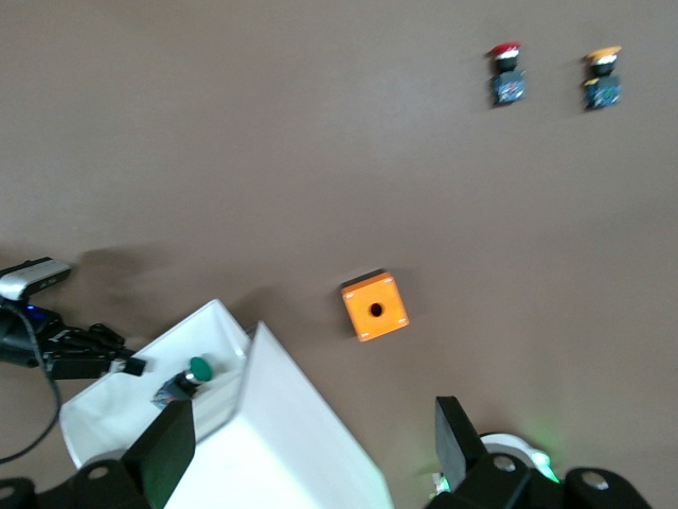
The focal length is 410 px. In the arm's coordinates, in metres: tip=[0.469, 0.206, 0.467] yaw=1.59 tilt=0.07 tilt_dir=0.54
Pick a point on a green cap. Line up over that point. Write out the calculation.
Green cap: pixel (201, 370)
Going straight down, the gripper lands at: (320, 240)
Error right in the picture ~ -0.164 m
Error up in the picture ~ -0.162 m
Picture right, in the arm's axes = (cos(yaw), sin(yaw)) = (cos(1.59), sin(1.59)) = (-0.019, 1.000)
Picture up, in the arm's axes = (-sin(yaw), cos(yaw)) = (-1.000, -0.019)
Move = error right * picture right + error up * picture up = -0.164 * (-0.019, 1.000) + (-0.162) * (-1.000, -0.019) = (0.165, -0.161) m
New position = tip + move = (0.469, 0.206) + (0.165, -0.161) = (0.634, 0.045) m
Length of the move = sqrt(0.165**2 + (-0.161)**2) = 0.231 m
Lined up before moving (within 0.02 m)? 0.231 >= 0.02, so no
